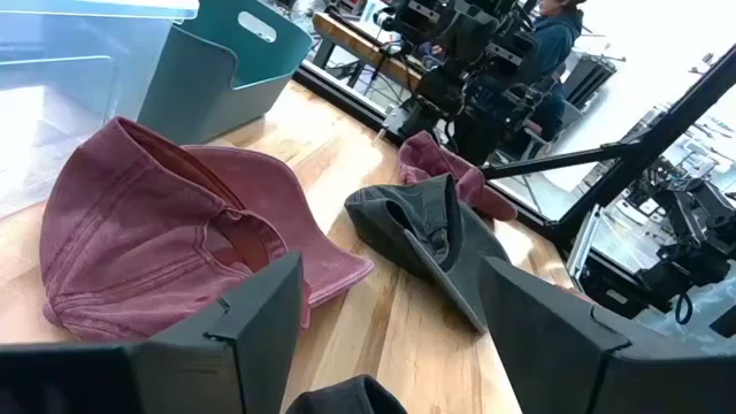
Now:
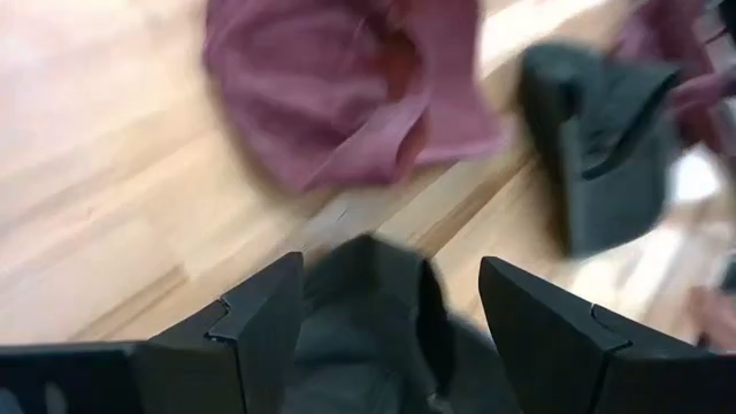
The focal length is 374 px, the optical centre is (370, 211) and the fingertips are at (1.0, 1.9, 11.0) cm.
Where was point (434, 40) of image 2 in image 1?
[273, 220]
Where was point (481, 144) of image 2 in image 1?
[355, 271]
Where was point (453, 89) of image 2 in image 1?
[310, 246]
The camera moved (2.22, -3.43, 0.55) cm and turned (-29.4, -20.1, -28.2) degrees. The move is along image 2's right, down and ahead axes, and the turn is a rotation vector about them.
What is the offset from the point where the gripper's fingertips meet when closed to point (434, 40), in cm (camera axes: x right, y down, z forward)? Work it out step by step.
Same point in image 1: (273, 220)
Lens distortion: small
Corrected for the turn = (273, 220) rotated by (29.4, 20.1, 28.2) degrees = (460, 0)
Shift in y = 0 − 40 = -40 px
Pixels from centre = 0 − 211 = -211 px
Depth = (focal length × move down − pixels from centre × move ahead) / shift = (374 × (-3.43) − (-211) × 0.55) / (-40) = (-1282.82 − (-116.05)) / (-40) = -1166.77 / (-40) = 29.2 cm
Right of the camera = (x − centre x) × depth / focal length = (434 − 370) × 29.2 / 374 = 5.0 cm
Down from the camera = (y − centre y) × depth / focal length = (40 − 211) × 29.2 / 374 = -13.4 cm
From the fingertips = (right, down, depth) − fingertips = (5.0, -13.4, 29.2) − (1.0, 1.9, 11.0) = (4.0, -15.3, 18.2) cm
Is that point where the fingertips would close? no
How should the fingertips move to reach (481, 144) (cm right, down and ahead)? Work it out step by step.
Same point in image 1: (355, 271)
Lens distortion: small
Corrected for the turn = (355, 271) rotated by (29.4, 20.1, 28.2) degrees = (511, 97)
Shift in y = 97 − 144 = -47 px
Pixels from centre = 97 − 211 = -114 px
Depth = (focal length × move down − pixels from centre × move ahead) / shift = (374 × (-3.43) − (-114) × 0.55) / (-47) = (-1282.82 − (-62.7)) / (-47) = -1220.12 / (-47) = 26.0 cm
Right of the camera = (x − centre x) × depth / focal length = (481 − 370) × 26.0 / 374 = 7.7 cm
Down from the camera = (y − centre y) × depth / focal length = (144 − 211) × 26.0 / 374 = -4.7 cm
From the fingertips = (right, down, depth) − fingertips = (7.7, -4.7, 26.0) − (1.0, 1.9, 11.0) = (6.7, -6.6, 15.0) cm
Is that point where the fingertips would close? no
